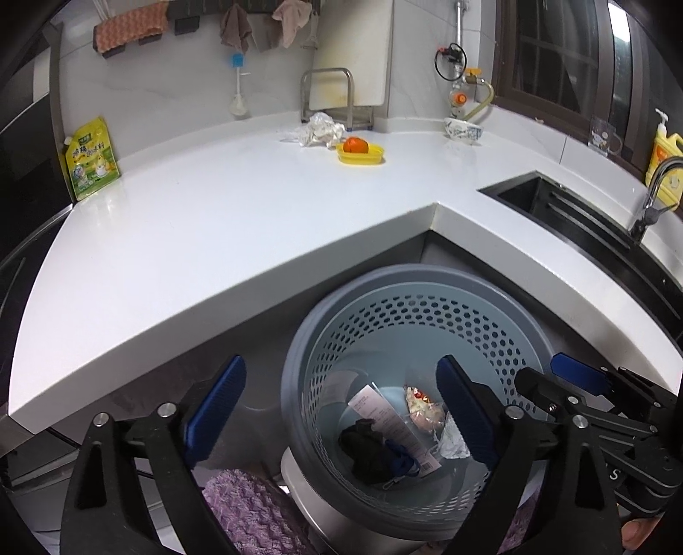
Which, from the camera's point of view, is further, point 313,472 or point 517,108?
point 517,108

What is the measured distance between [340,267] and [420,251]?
158 mm

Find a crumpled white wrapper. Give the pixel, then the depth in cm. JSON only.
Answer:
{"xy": [320, 128], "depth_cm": 40.2}

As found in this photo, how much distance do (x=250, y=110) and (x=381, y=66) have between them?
1.198 ft

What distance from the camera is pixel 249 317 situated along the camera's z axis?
187mm

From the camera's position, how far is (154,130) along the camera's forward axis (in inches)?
16.88

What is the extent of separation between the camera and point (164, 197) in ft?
0.917

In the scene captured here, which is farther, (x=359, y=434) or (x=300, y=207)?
(x=359, y=434)

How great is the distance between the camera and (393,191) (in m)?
0.279

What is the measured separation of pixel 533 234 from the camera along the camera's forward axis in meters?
0.236

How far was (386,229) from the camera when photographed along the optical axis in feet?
0.776

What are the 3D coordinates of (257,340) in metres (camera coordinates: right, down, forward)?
(-0.074, 0.049, 0.221)

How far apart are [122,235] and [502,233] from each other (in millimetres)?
412

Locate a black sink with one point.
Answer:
(567, 214)

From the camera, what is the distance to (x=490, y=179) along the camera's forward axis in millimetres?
362

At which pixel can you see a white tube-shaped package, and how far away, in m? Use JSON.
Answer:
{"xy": [424, 413], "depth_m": 0.378}

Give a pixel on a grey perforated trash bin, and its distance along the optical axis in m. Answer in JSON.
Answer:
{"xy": [410, 325], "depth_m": 0.328}

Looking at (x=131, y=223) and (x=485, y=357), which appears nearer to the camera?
(x=131, y=223)

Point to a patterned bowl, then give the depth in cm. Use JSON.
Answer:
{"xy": [463, 130], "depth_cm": 54.6}

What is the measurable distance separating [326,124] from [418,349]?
407 millimetres

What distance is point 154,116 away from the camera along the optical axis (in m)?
0.407

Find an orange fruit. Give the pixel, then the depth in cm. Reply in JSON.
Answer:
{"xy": [360, 147], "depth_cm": 35.2}

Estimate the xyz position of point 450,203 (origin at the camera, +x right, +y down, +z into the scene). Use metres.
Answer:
(0.124, -0.092, 0.267)
